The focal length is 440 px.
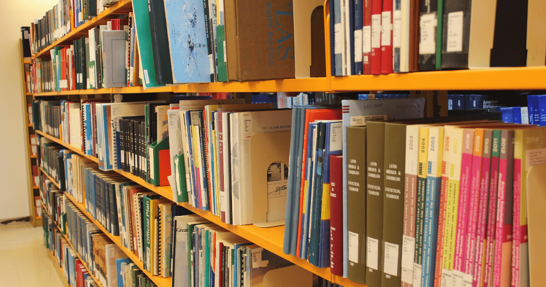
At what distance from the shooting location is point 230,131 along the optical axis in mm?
1176

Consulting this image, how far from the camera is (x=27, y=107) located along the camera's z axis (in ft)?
17.0

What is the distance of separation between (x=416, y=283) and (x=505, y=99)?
3.70 ft

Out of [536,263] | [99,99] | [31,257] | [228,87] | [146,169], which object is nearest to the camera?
[536,263]

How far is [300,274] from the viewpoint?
50.4 inches

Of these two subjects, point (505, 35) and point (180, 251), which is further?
point (180, 251)

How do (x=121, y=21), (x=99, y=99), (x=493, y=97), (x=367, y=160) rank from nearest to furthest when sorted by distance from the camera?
(x=367, y=160) < (x=493, y=97) < (x=121, y=21) < (x=99, y=99)

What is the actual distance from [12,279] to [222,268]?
3.30 m

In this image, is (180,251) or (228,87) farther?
(180,251)

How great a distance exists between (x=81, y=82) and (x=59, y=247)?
179cm

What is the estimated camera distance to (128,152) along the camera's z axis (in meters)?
2.01

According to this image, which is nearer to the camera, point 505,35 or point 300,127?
point 505,35

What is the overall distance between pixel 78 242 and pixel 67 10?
161 centimetres

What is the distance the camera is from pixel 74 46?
2.80 m

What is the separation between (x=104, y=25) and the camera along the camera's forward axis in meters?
2.19

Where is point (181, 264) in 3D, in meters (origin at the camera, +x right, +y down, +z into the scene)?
(-0.33, 0.43, 1.57)

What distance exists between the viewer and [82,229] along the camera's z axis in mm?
2939

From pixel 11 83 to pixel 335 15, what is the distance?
5296 millimetres

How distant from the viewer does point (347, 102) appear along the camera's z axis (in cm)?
78

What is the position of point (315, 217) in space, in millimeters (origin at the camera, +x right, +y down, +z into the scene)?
(88, 151, 898)

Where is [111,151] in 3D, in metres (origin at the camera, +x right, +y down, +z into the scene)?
(-0.81, 0.04, 2.19)

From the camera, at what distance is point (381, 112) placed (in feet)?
2.71

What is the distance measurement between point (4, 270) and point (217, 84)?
12.3ft
